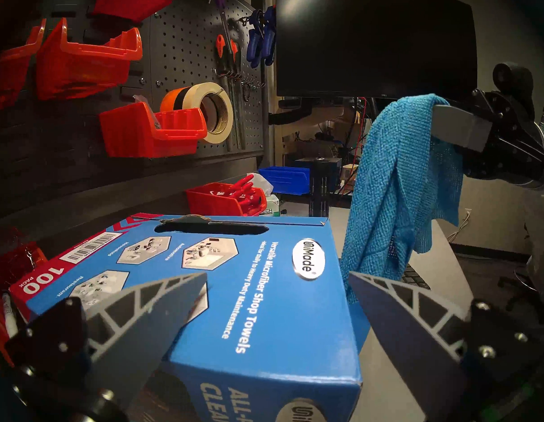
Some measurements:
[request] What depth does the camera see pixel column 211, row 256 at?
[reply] About 0.140 m
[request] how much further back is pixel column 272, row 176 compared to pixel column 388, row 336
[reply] About 0.677 m
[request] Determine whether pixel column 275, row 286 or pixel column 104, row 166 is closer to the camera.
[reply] Pixel column 275, row 286
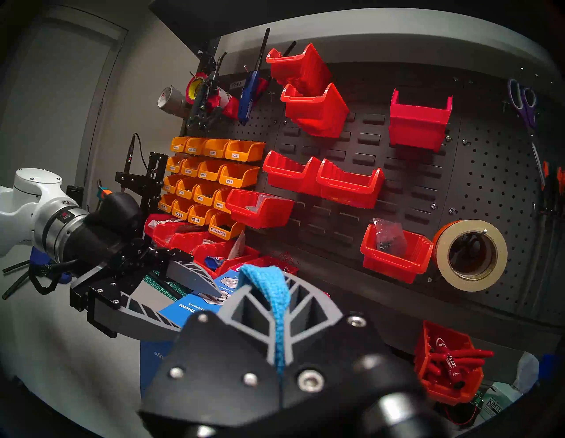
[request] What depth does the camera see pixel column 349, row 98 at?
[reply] About 0.525 m
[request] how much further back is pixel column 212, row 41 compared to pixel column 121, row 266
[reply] About 0.616 m
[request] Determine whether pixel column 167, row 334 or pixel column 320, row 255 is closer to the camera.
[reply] Pixel column 167, row 334
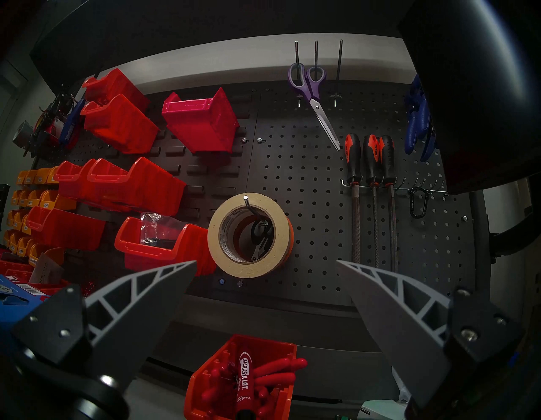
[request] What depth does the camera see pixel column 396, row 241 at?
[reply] About 0.342 m
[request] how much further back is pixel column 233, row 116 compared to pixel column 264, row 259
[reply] About 0.167 m
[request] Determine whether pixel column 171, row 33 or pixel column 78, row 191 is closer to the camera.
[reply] Pixel column 78, row 191
